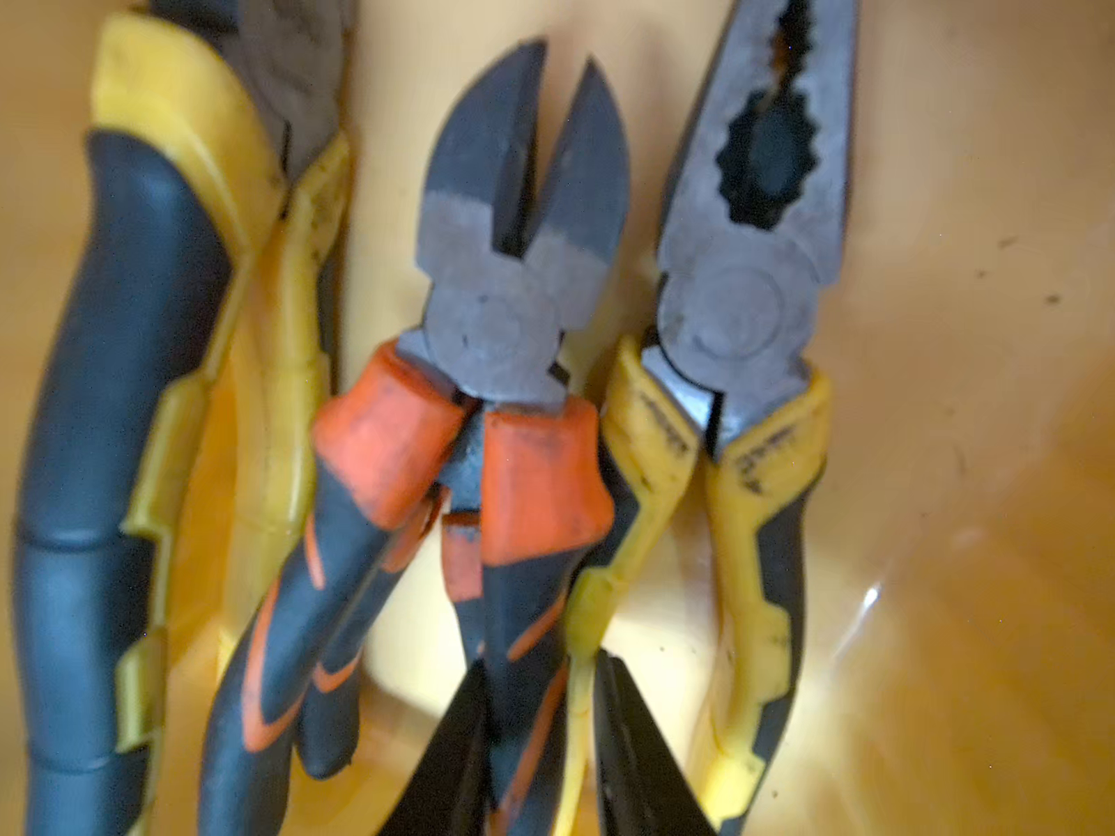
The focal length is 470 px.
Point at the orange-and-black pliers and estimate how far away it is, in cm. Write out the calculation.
Position in the image: (525, 478)
Endpoints: (314, 428), (601, 482)
Size in pixels = √((601 - 314)² + (482 - 428)²) = 292 px
Real size ≈ 4.3 cm
Distance from the camera = focal length × real size / size in pixels = 470 × 4.3 / 292 = 6.9 cm
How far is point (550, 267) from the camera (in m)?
0.06
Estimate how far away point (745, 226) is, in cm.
6.2
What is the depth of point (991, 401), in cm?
7.6
